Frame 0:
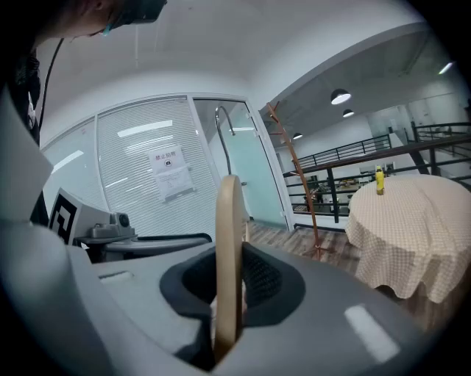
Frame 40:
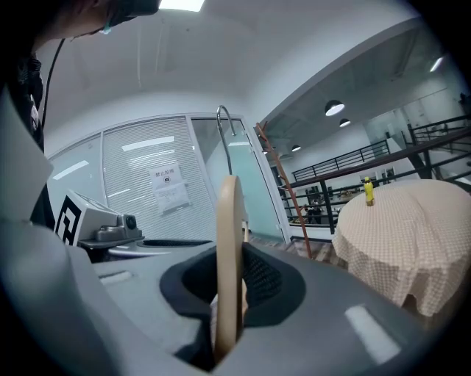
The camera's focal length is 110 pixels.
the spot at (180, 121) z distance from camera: 1256mm
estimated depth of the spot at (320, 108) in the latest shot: 3701mm
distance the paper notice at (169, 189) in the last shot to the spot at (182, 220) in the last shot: 360mm
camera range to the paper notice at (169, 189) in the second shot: 1076mm
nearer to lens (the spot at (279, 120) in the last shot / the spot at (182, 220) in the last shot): The spot at (182, 220) in the last shot
